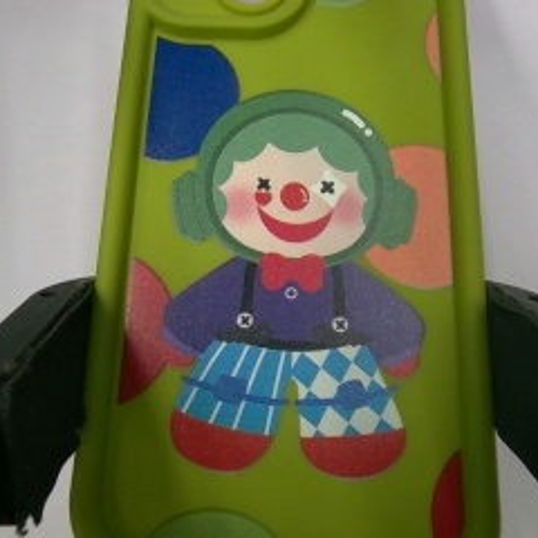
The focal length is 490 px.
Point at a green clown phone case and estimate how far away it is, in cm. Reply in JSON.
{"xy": [299, 279], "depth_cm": 8.7}
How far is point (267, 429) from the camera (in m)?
0.082
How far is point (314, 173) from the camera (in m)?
0.090
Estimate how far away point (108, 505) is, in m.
0.081
